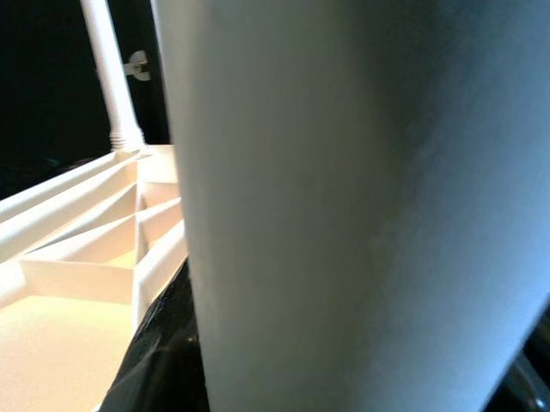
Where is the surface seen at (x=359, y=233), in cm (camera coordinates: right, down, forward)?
(1.3, 0.5, 5.3)

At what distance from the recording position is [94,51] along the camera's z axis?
49.3 cm

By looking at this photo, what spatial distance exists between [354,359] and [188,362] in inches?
1.18

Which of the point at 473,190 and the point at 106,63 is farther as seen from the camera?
the point at 106,63

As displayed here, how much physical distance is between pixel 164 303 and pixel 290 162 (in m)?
0.04

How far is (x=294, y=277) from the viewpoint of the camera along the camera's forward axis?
0.185ft

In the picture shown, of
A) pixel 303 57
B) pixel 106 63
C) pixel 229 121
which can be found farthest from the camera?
pixel 106 63

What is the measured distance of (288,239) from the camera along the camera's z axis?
0.177ft

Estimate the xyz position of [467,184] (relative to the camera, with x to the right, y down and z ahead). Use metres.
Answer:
(0.028, -0.003, 0.050)

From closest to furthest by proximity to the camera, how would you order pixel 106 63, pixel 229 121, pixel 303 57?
pixel 303 57 → pixel 229 121 → pixel 106 63

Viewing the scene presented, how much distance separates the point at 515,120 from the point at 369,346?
42mm

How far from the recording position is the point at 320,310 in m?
0.06

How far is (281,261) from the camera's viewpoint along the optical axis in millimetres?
55

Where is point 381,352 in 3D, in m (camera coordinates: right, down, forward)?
(0.018, 0.026, 0.060)

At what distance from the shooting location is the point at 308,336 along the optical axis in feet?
0.20

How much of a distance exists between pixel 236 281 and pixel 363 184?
28 millimetres

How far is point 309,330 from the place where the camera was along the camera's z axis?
60 mm

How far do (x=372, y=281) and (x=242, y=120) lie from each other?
0.110ft

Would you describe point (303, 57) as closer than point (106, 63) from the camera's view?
Yes

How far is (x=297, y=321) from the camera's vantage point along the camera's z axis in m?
0.06

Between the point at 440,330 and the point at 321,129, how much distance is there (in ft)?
0.14

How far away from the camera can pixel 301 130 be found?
4.7 cm
